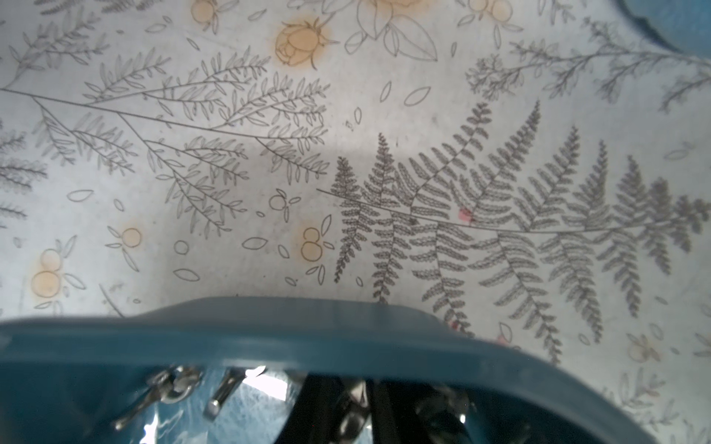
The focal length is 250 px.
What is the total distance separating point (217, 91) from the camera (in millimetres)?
108

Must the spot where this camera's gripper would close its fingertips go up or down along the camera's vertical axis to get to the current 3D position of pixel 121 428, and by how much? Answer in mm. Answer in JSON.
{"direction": "down", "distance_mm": 21}

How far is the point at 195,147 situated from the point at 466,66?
0.120 metres

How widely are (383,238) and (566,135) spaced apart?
0.086 meters

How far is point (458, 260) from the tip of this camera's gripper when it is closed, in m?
0.057

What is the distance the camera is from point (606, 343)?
101 millimetres

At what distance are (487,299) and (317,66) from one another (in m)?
0.116

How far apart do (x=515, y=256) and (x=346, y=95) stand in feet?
0.310

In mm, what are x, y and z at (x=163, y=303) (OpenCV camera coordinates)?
(-80, 32, 106)

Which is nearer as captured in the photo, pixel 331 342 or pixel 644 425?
pixel 331 342

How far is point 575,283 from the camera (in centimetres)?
10.2

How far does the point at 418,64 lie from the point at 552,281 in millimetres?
101

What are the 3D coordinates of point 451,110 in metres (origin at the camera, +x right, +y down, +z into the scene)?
(0.042, -0.044, 0.105)

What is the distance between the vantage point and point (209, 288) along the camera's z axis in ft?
0.347

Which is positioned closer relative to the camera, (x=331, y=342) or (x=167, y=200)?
(x=331, y=342)

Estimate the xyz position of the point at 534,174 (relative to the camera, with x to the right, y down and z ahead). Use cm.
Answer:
(7.6, -1.8, 10.4)

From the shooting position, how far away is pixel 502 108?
105 millimetres

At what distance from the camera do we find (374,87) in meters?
0.106

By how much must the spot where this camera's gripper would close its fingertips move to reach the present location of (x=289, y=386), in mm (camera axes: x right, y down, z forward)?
(-25, 10, 4)

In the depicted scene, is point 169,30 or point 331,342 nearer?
point 331,342

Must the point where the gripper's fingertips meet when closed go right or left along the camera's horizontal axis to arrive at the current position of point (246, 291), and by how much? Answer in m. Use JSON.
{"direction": "left", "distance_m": 0.045}

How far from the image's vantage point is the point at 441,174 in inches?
4.11

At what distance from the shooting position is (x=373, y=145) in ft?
0.346

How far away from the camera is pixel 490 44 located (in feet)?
0.346
